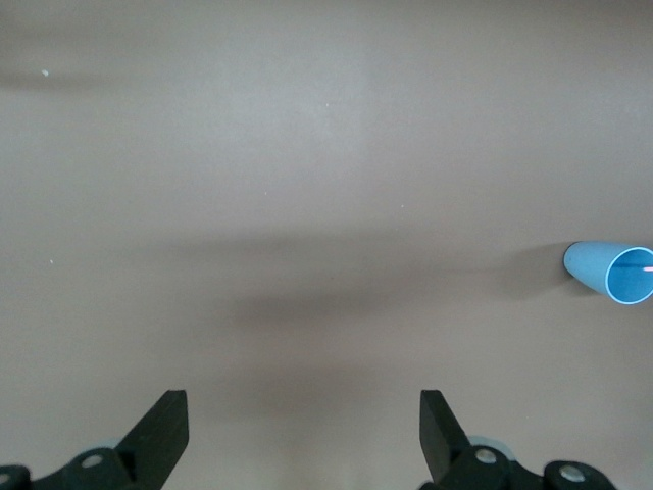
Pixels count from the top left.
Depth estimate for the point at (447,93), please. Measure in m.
Roughly 0.544 metres.

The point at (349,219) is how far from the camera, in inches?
Approximately 22.5 inches.

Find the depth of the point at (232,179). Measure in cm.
Approximately 54.5 centimetres.

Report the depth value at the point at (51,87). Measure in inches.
19.7 inches.

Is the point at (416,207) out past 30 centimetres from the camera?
Yes

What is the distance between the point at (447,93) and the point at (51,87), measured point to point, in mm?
My estimate is 520 millimetres.

